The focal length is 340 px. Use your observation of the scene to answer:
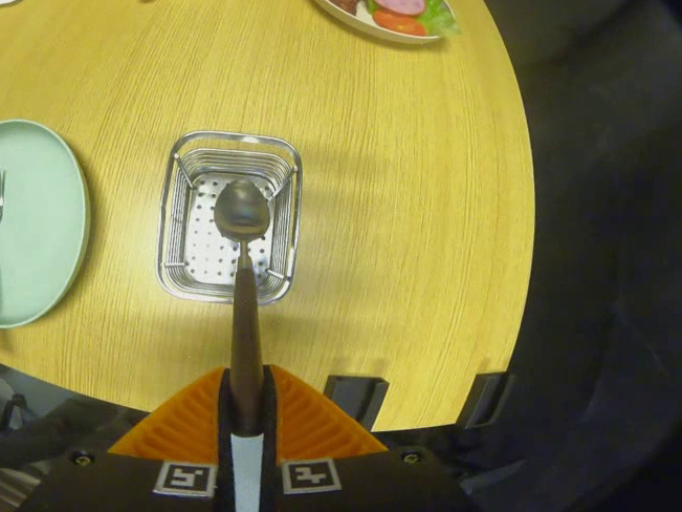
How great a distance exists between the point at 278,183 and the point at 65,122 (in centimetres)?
22.5

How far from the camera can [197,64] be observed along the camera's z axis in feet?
0.877

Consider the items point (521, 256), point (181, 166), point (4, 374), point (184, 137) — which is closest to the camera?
point (184, 137)

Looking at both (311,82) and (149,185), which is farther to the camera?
(311,82)

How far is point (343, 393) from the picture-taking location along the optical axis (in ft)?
0.927

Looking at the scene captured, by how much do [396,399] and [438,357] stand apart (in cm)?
6.1

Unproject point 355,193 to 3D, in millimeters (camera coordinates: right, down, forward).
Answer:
(15, -63, 304)

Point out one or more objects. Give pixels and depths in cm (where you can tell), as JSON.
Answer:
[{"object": "round wooden table", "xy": [379, 193], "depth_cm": 31.2}, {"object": "pale green plate", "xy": [45, 213], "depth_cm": 21.7}, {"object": "wire cutlery holder", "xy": [180, 205]}, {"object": "spoon", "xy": [243, 268]}]

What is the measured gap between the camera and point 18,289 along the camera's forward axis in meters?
0.207

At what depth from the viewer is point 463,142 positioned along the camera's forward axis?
347 mm

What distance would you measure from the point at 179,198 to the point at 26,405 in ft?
4.772

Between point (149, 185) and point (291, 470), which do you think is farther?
point (149, 185)

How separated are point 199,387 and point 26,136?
0.313 meters

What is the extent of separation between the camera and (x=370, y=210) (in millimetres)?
308

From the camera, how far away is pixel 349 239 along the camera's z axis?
0.300 meters

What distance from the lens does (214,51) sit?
273 millimetres

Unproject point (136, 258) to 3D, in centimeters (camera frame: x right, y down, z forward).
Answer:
(-16.8, 0.4, 24.9)

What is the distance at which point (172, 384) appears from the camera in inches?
10.00
